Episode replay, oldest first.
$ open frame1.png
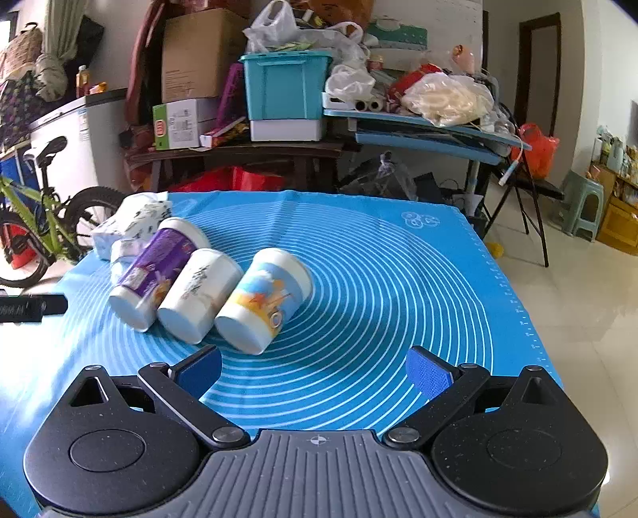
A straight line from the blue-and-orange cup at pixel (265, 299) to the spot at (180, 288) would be 8 cm long.
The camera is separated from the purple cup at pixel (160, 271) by 27 cm.
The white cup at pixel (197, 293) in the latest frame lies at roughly 24 cm from the camera.
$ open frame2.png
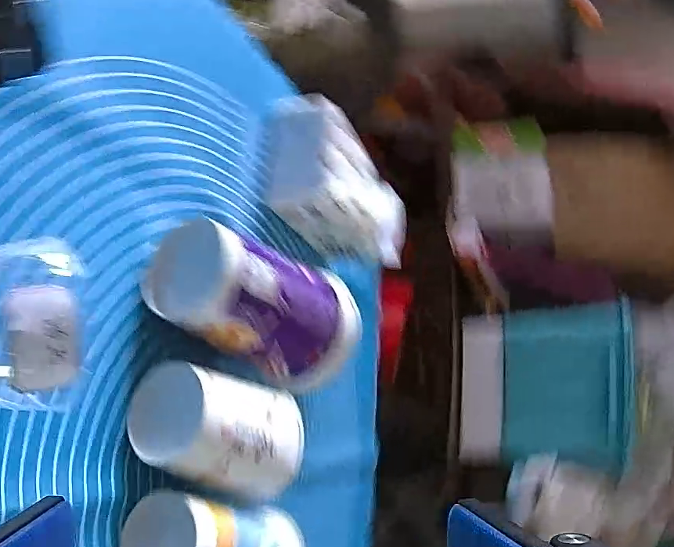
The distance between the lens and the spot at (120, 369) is 29 cm.
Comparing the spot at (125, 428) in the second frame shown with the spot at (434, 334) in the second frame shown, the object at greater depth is the spot at (434, 334) in the second frame shown.
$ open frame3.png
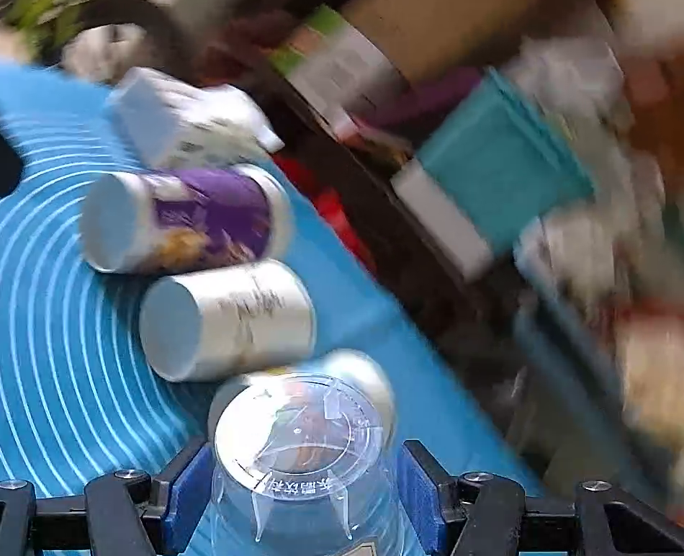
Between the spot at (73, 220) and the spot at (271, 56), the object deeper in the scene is the spot at (271, 56).
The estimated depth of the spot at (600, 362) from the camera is 92 cm.
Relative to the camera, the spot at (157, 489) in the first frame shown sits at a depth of 4 cm.
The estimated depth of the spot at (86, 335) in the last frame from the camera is 24 cm.
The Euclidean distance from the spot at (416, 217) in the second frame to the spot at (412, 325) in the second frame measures 22 cm.
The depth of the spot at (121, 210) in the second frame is 31 cm.
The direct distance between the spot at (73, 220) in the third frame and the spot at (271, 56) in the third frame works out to 108 cm.
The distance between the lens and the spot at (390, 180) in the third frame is 117 cm.
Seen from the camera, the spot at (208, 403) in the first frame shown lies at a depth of 21 cm.
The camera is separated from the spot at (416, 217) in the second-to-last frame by 120 cm.
